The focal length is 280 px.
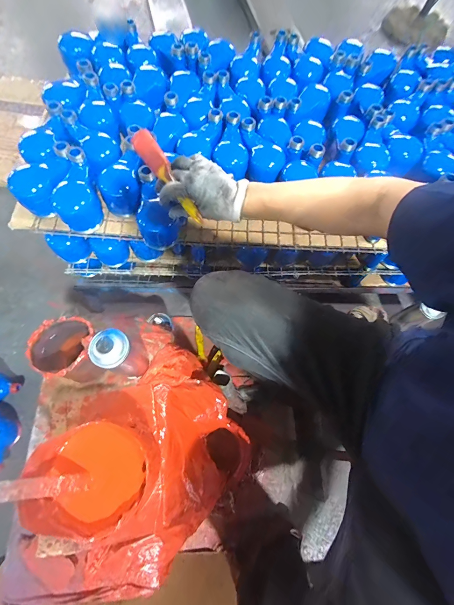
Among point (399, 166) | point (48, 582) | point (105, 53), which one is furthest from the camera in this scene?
point (105, 53)

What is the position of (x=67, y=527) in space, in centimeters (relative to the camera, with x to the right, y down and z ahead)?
(-23.7, 33.5, 41.1)

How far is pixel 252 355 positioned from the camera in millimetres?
477

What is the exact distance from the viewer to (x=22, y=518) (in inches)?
15.09

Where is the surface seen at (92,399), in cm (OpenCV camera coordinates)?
(-27.5, 19.9, 56.5)

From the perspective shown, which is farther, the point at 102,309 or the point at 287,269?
the point at 102,309

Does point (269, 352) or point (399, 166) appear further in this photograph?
point (399, 166)

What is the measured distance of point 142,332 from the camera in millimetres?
626

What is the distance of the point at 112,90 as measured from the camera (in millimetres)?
651

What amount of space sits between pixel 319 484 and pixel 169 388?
19.52 inches

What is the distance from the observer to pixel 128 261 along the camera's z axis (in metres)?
0.734

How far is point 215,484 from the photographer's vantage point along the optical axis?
0.626 m

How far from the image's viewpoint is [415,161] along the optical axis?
0.653 m

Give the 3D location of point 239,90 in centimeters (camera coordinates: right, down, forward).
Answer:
(3.3, -56.3, 73.8)

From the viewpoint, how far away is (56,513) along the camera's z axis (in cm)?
42.0

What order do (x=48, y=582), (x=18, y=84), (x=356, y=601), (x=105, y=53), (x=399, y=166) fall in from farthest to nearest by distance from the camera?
(x=18, y=84)
(x=105, y=53)
(x=399, y=166)
(x=48, y=582)
(x=356, y=601)

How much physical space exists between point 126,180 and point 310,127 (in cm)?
47.7

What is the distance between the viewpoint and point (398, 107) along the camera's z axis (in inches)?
28.41

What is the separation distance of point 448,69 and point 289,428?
1.131 metres

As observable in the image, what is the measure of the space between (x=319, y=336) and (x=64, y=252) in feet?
1.987

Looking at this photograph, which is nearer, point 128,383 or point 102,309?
point 128,383

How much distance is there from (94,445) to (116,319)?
0.281 metres

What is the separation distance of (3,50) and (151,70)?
152.8cm
